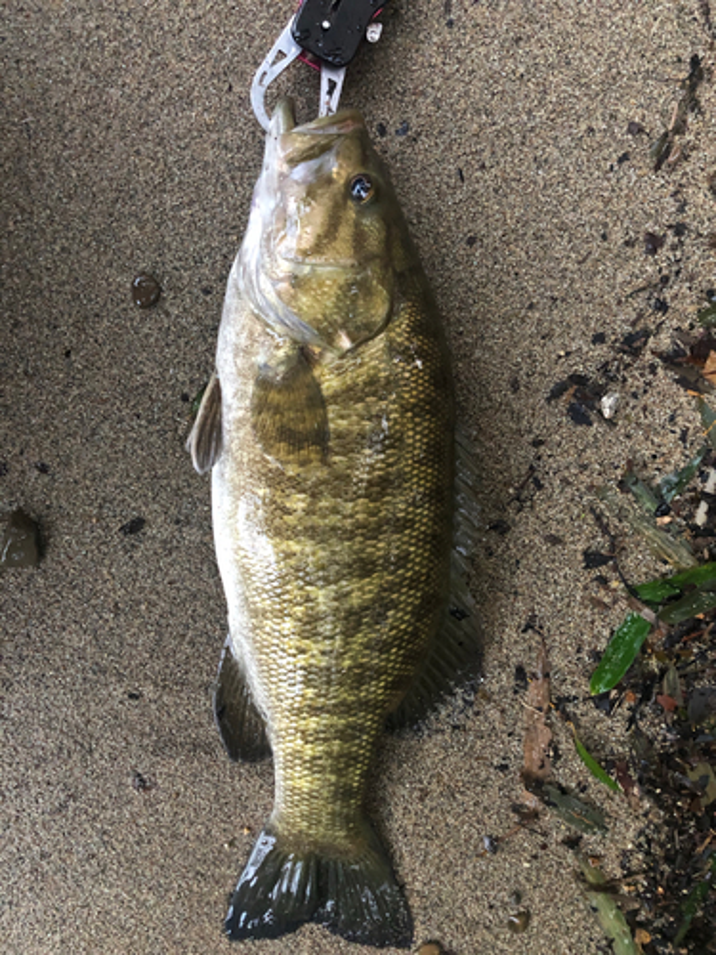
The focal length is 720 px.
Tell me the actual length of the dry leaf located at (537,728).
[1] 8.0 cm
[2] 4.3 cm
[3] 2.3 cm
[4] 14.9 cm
[1]

